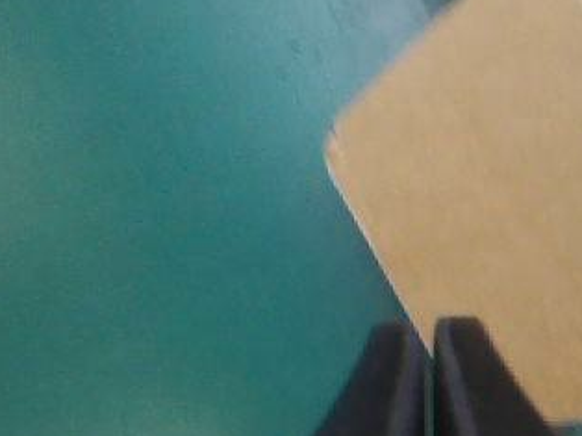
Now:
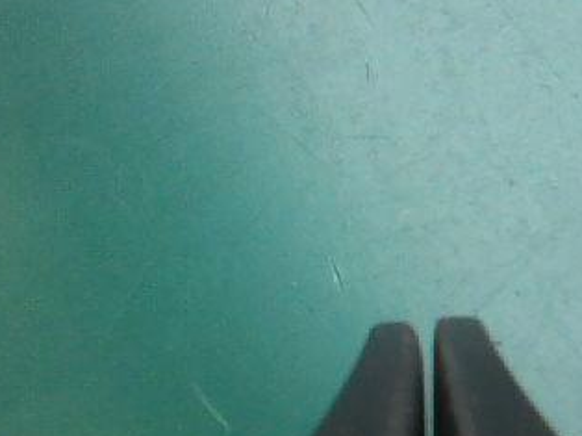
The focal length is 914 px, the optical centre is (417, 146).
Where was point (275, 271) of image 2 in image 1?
hidden
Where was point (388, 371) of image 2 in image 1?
on the gripper
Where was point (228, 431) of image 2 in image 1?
out of view
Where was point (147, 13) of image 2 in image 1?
[258, 148]
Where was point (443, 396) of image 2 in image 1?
on the gripper
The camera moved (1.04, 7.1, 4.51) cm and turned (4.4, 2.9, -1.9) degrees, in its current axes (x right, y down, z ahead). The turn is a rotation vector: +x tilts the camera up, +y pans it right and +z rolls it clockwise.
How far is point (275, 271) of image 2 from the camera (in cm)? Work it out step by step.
Match in image 1: hidden, so can't triangulate
Depth by eye ≈ 28.5 cm
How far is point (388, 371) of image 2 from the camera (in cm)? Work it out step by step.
Match in image 1: it moves with the camera, so can't triangulate
Depth by eye ≈ 10.0 cm
